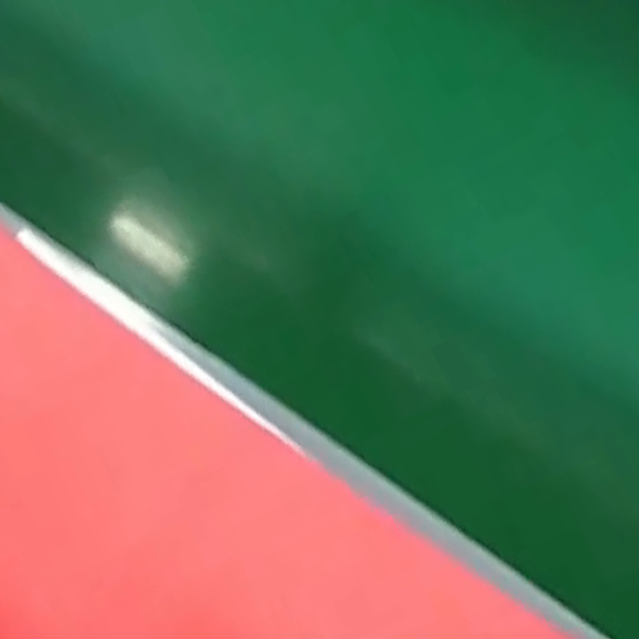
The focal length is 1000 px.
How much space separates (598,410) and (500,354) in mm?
91

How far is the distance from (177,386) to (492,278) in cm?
48.8

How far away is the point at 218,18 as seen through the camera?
74.0cm

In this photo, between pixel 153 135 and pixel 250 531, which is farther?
pixel 153 135

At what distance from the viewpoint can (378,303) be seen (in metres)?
0.870

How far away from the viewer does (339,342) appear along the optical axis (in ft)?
2.883

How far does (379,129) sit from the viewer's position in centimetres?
81.9

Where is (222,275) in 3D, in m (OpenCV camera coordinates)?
(-0.084, -0.038, 0.867)

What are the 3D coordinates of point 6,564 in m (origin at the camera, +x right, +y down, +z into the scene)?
(-0.124, 0.097, 0.393)

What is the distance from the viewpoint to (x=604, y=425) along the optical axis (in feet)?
2.809

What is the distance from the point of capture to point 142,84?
74.2 centimetres

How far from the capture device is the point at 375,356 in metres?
0.882

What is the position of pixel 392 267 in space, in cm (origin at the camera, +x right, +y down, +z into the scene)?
(6.2, -4.5, 86.6)

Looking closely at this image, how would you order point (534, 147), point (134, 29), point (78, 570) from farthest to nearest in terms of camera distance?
point (534, 147) → point (134, 29) → point (78, 570)

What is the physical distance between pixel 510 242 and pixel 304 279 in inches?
6.89

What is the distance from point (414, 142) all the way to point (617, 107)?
0.519 feet

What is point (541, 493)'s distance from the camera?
34.23 inches

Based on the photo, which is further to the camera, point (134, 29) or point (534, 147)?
point (534, 147)

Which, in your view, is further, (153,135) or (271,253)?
(271,253)

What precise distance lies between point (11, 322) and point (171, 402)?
0.082 m

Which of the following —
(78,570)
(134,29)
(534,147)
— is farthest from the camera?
(534,147)

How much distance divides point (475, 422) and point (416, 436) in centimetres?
5.3

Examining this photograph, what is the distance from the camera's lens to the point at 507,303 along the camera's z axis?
87.1 cm
